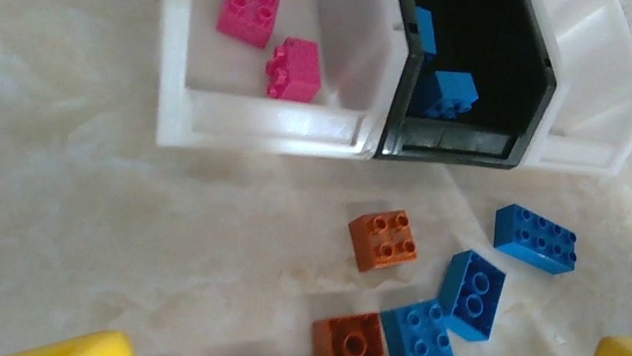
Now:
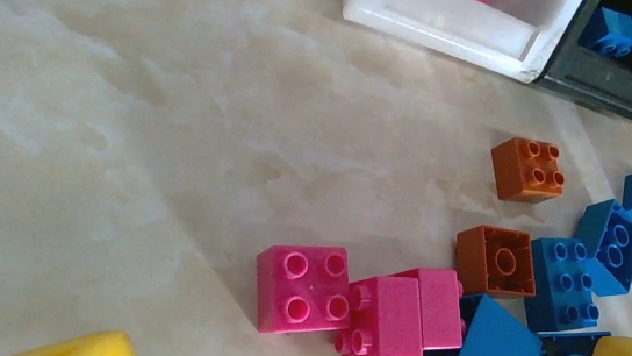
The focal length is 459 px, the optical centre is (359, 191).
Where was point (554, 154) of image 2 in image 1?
[403, 223]
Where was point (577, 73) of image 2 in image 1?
[416, 142]
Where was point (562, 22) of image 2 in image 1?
[384, 105]
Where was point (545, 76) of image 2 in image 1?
[382, 152]
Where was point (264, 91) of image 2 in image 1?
[98, 231]
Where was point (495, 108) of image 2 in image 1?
[351, 180]
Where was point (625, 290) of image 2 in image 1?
[486, 336]
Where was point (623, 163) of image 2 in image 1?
[495, 197]
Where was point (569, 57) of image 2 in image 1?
[402, 130]
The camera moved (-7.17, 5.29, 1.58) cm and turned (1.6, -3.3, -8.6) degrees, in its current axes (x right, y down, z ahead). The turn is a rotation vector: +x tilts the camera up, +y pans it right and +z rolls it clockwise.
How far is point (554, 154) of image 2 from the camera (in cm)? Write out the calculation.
Same point in image 1: (403, 223)
Lens distortion: small
Without the rotation = (403, 223) rotated by (-1.6, 3.3, 8.6) degrees = (424, 244)
Parallax in x = 424 − 554 = -130 px
Pixels from centre = 424 − 359 = 65 px
Depth = (focal length × move right − pixels from centre × move ahead) ÷ parallax = (459 × (-7.17) − 65 × 1.58) ÷ (-130) = (-3291.03 − 102.7) ÷ (-130) = -3393.73 ÷ (-130) = 26.1 cm
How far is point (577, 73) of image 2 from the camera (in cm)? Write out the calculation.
Same point in image 1: (416, 142)
Lens distortion: small
Without the rotation = (416, 142) rotated by (-1.6, 3.3, 8.6) degrees = (449, 166)
Parallax in x = 449 − 577 = -128 px
Pixels from centre = 449 − 359 = 90 px
Depth = (focal length × move right − pixels from centre × move ahead) ÷ parallax = (459 × (-7.17) − 90 × 1.58) ÷ (-128) = (-3291.03 − 142.2) ÷ (-128) = -3433.23 ÷ (-128) = 26.8 cm
